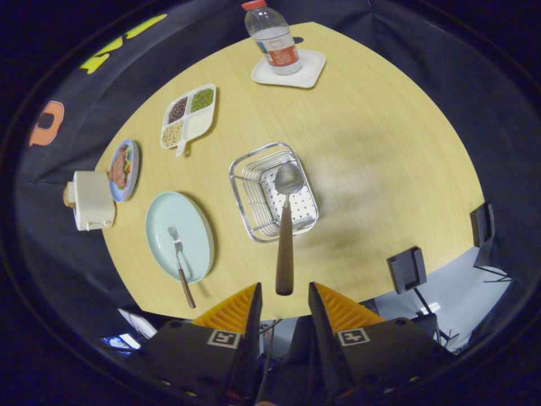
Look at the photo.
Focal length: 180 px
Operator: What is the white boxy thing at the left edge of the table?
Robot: It looks like a toaster.
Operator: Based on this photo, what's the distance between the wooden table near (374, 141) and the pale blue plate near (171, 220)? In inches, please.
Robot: 16.5 inches
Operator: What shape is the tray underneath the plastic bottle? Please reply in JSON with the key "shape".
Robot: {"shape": "square with rounded corners"}
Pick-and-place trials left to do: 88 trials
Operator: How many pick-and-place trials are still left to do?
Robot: There are 88 trials left to do.
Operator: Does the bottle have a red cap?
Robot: Yes, the bottle's cap is red.
